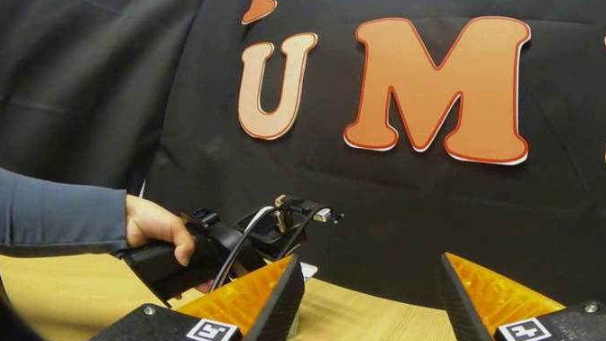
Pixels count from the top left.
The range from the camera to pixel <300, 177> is 0.676 m.
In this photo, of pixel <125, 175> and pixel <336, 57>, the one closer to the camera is pixel <336, 57>.
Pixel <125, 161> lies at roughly 0.829 m from the camera.
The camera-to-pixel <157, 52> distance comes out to 0.859 m.
